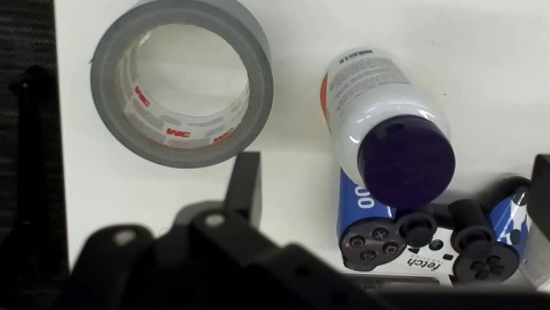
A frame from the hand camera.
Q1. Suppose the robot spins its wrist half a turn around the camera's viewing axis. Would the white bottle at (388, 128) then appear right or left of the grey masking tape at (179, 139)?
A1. left

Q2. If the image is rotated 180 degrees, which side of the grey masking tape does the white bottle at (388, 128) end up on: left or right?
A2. left

